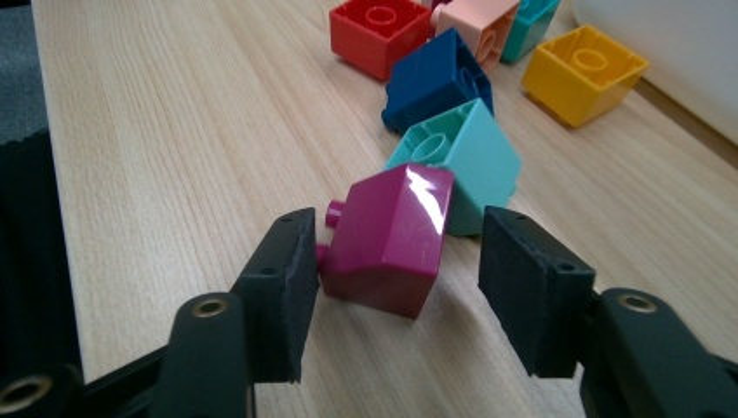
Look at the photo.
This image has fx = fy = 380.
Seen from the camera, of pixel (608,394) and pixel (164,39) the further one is pixel (164,39).
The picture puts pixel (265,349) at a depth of 7.1 cm.
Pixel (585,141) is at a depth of 15.4 cm.
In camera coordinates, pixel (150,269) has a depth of 11.7 cm.
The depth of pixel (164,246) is 12.1 cm.
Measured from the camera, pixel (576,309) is 6.8 cm away.
